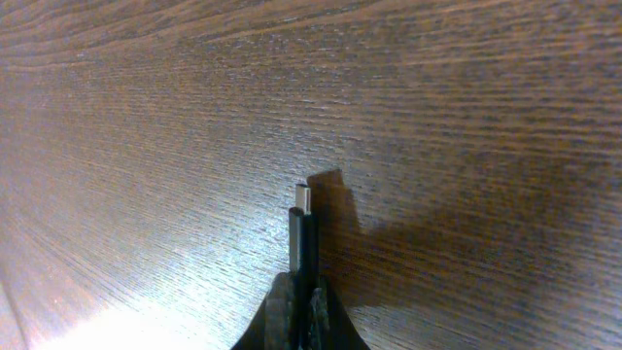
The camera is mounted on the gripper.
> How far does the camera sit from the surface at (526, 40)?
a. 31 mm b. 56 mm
b.
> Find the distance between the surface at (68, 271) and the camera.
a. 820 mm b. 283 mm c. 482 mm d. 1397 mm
b.
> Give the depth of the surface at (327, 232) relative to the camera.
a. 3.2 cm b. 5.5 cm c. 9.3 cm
c.
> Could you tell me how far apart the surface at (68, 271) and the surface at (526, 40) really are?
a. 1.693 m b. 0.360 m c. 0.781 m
b.
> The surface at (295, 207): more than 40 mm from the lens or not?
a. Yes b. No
a.
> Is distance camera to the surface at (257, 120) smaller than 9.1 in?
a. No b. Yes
b.
